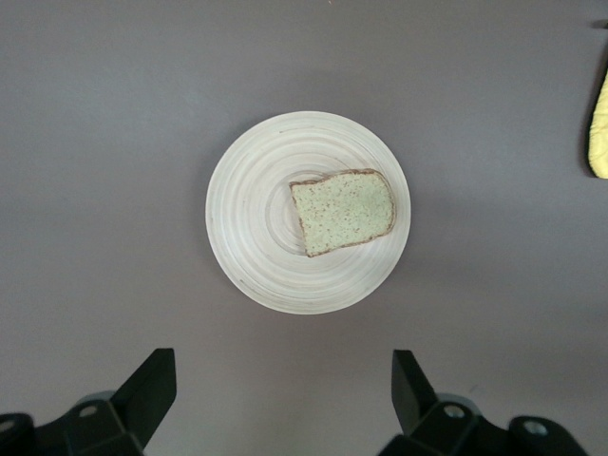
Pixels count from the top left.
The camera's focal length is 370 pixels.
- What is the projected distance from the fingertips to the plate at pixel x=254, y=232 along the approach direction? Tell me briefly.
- 40 centimeters from the fingertips.
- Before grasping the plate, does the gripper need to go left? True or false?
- true
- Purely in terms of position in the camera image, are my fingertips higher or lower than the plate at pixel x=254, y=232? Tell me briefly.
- The fingertips are lower in the camera image.
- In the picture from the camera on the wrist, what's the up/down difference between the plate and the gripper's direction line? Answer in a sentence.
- The plate is 3 centimeters up.
